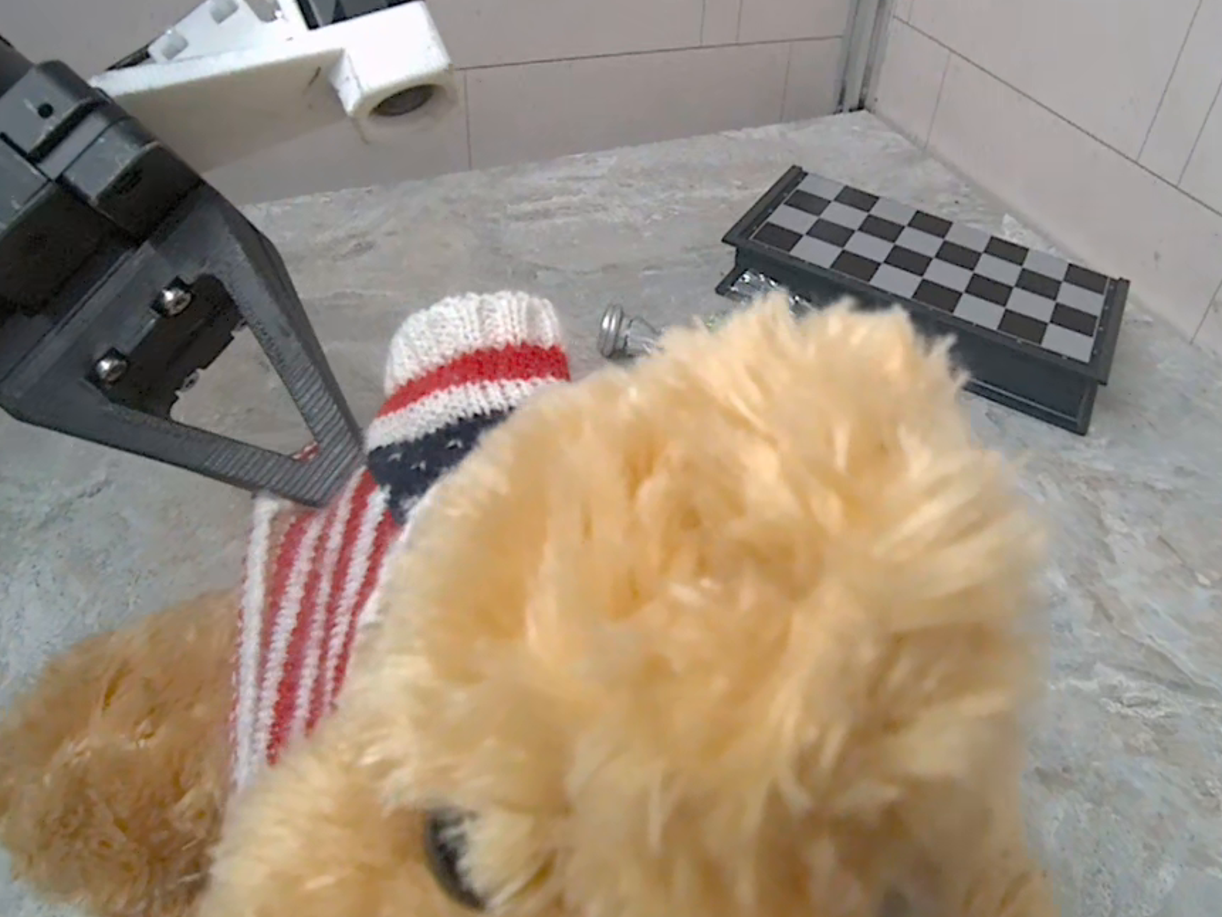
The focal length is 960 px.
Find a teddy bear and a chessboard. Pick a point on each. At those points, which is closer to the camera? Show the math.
Teddy bear: at (389, 866), depth ≈ 10.7 cm
Chessboard: at (1022, 311), depth ≈ 59.7 cm
Comparison: 10.7 < 59.7
Answer: teddy bear
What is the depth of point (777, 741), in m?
0.074
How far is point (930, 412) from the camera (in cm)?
8.9
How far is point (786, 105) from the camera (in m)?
0.926
